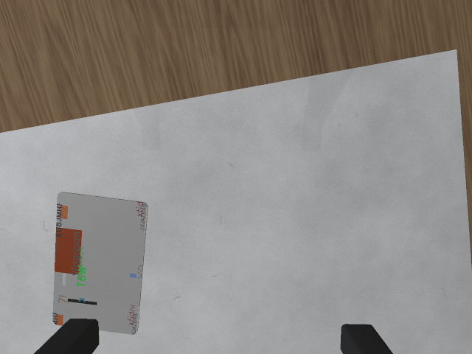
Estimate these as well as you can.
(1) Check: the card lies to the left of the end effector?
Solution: Yes.
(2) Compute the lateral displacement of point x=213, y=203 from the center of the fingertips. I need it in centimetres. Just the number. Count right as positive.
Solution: -1.0
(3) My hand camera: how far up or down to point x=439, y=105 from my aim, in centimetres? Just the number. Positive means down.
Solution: -8.2
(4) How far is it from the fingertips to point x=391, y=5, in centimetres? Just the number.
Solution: 17.8
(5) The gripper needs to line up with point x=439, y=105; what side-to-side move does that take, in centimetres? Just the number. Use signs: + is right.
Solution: 11.7
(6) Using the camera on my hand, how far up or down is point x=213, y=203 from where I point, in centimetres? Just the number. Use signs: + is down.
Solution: -2.7
